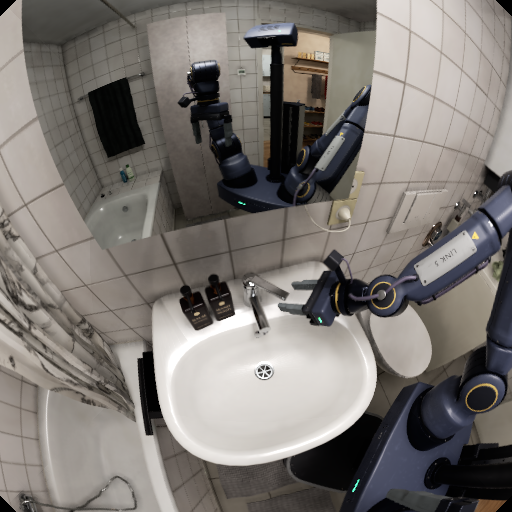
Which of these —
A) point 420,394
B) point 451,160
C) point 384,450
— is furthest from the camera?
point 451,160

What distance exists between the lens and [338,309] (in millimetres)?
351

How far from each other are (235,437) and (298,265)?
549 millimetres

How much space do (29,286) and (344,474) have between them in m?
1.40

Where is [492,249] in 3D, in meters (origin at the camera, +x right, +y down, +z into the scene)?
(0.333, -0.009, 0.162)

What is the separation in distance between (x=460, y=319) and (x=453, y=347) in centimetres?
20.6

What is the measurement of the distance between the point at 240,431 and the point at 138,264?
51.3cm

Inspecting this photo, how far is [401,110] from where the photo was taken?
0.35 meters

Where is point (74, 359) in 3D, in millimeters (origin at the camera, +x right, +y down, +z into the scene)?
(-456, 260, 345)

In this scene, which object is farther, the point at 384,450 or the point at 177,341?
the point at 177,341

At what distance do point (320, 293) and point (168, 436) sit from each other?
3.000ft

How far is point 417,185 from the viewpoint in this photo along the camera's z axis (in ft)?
1.85

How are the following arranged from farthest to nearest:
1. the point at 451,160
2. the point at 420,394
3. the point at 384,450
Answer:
the point at 451,160
the point at 420,394
the point at 384,450

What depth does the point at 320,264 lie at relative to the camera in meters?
0.68

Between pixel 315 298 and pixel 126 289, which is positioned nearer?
pixel 315 298

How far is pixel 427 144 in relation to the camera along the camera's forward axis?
0.44 metres

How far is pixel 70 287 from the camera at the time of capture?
0.47 m

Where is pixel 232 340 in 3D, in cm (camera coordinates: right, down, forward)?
(-6.6, 23.8, 56.1)

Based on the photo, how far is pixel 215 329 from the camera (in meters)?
0.54

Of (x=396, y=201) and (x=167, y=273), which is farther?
(x=396, y=201)

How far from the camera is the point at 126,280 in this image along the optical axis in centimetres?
52.1

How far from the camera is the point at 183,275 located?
0.57 m

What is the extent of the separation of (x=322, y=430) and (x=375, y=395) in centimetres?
104.4
